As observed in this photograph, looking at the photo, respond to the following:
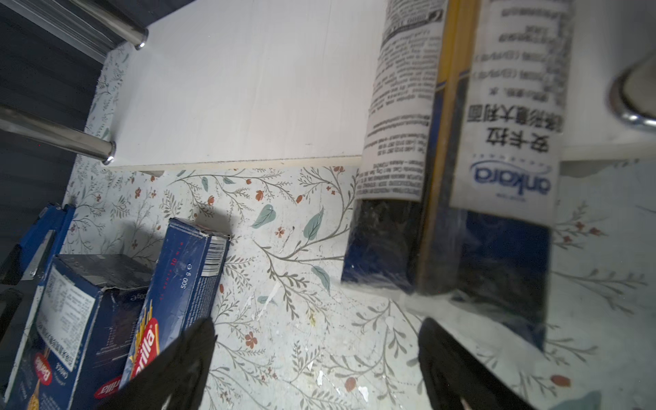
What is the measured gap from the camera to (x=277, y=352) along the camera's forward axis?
210 mm

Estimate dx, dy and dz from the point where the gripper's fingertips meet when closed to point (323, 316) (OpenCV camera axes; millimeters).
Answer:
(7, 44, 104)

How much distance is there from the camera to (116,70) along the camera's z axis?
512 millimetres

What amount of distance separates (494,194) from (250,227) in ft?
0.725

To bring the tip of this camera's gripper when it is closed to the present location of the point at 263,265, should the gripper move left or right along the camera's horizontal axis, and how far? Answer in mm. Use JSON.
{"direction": "left", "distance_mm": 53}

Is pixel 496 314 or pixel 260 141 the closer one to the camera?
pixel 496 314

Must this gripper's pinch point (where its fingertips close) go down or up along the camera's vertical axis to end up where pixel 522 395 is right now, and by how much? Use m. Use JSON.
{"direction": "down", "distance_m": 0.059}

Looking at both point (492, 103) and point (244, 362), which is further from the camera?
point (244, 362)

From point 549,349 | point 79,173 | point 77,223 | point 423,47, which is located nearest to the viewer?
point 423,47

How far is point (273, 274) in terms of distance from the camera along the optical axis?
0.752 feet

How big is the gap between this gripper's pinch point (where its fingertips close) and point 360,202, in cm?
6.0

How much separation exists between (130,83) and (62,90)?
41.3 centimetres

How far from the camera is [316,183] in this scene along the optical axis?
0.751ft

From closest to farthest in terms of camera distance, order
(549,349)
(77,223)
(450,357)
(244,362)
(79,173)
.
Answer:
(450,357) < (549,349) < (244,362) < (77,223) < (79,173)

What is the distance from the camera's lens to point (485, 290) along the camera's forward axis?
8.6 centimetres

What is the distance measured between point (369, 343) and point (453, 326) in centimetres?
6.2

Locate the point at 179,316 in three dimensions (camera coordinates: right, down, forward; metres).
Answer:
(-0.135, 0.108, 0.227)

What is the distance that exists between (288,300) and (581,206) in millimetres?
221

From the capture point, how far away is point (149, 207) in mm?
348

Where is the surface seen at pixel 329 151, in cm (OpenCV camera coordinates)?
(0.9, -3.0, 15.4)

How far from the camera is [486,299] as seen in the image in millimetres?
86

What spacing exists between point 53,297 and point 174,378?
327 mm

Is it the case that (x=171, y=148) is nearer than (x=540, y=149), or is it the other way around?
(x=540, y=149)

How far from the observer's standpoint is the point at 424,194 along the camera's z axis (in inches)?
3.81

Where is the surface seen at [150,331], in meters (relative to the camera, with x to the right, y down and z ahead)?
(-0.167, 0.125, 0.232)

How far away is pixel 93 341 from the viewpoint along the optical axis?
22.3 cm

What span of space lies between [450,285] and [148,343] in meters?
0.281
